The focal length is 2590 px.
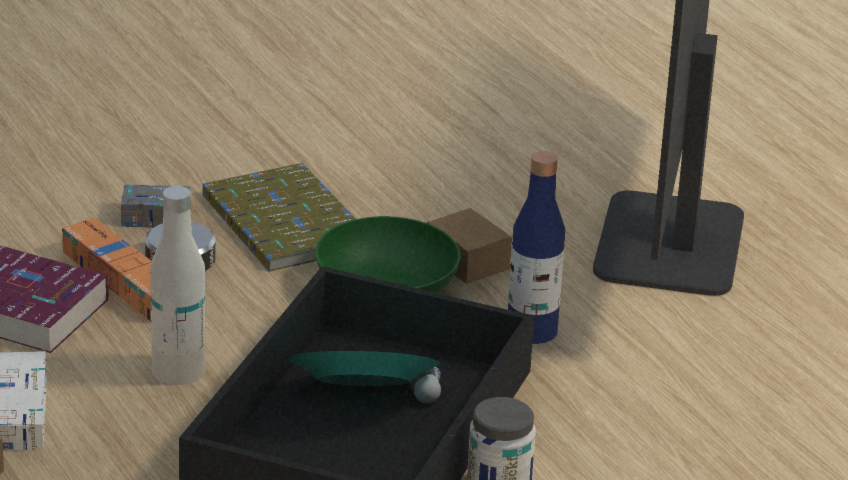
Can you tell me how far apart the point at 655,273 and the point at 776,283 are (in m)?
0.149

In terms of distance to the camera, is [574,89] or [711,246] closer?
[711,246]

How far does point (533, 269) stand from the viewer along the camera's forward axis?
9.692 feet

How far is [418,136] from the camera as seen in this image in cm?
343.4

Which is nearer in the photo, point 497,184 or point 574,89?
point 497,184

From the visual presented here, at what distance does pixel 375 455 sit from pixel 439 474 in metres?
0.130

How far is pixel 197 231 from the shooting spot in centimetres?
312.8

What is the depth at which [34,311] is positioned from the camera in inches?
116.49

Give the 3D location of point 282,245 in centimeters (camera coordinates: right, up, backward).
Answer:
(-17.2, -0.7, -314.2)

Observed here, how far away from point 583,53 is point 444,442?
3.615 feet

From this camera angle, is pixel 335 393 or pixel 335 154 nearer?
pixel 335 393

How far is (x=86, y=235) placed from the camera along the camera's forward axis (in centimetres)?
310.9

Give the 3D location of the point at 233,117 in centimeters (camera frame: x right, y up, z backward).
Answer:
(-25.5, 16.4, -346.0)

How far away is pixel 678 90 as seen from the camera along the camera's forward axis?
288.6 centimetres

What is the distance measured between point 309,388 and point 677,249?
545 mm

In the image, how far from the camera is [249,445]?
110.30 inches

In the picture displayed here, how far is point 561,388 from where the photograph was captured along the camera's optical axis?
2927mm
